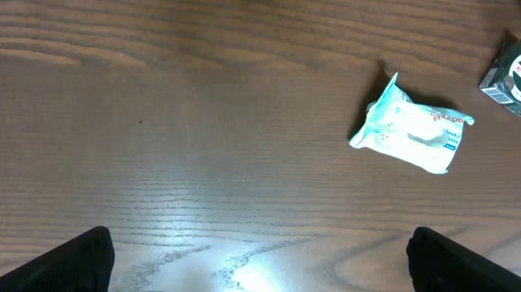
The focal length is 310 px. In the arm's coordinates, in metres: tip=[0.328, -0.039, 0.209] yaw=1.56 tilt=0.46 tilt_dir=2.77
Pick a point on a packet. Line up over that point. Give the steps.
Packet: pixel (411, 131)
Where the gripper would land: (218, 164)
Error right in the image ≈ 0.191 m
Error up in the image ≈ 0.036 m
Image right, in the arm's axes = (cos(yaw), sin(yaw)) = (cos(1.56), sin(1.56)) = (0.011, 1.000)
Image up, in the arm's axes = (-sin(yaw), cos(yaw)) = (-1.000, 0.011)
Move = error right × image right + error up × image up = 0.191 × (0.011, 1.000) + 0.036 × (-1.000, 0.011) = (-0.034, 0.191) m
Goal = tip + move = (0.328, -0.039) + (-0.034, 0.191) = (0.294, 0.152) m
Length of the move = √((-0.034)² + 0.191²) = 0.194 m
Lined up before moving (within 0.02 m)? 0.194 ≥ 0.02, so no
